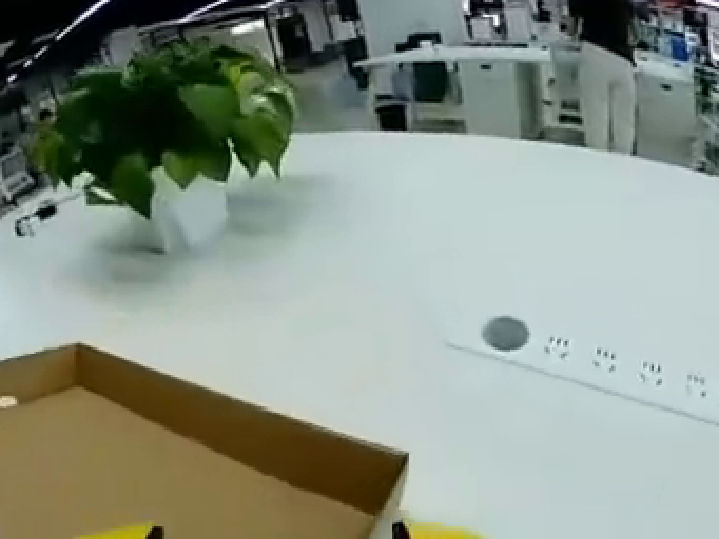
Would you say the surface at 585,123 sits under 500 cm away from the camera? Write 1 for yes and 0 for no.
1
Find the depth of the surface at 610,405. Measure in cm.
27.2 cm
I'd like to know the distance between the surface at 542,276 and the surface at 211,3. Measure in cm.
632.2 cm
